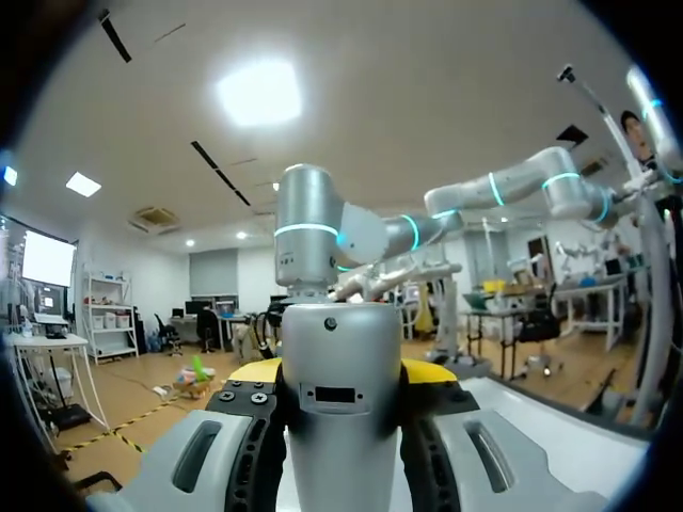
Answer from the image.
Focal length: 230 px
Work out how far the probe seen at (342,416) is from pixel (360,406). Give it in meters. 0.008 meters
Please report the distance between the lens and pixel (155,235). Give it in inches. 137.9 inches
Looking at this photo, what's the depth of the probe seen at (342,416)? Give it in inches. 2.7 inches
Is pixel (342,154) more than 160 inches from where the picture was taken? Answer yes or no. no
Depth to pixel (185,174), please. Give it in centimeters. 214.0 centimeters
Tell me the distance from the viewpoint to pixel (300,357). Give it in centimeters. 7.5 centimeters
